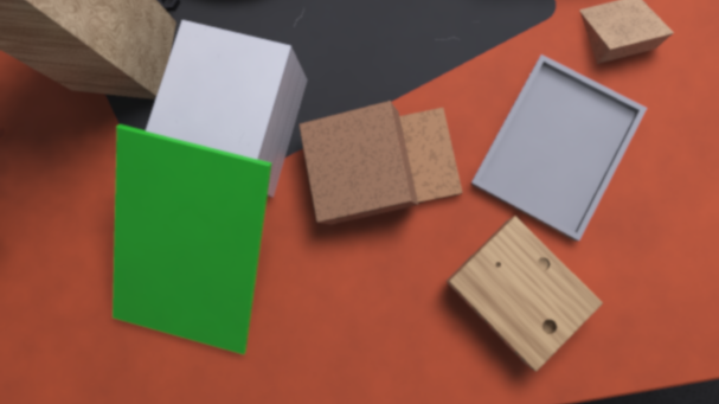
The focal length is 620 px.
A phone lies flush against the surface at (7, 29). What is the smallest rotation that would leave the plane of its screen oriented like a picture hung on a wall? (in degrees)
0 deg
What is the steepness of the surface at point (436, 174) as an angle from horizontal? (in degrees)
0 deg
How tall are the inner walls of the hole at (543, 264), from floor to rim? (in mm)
5 mm
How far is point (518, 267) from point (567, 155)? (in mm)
110 mm
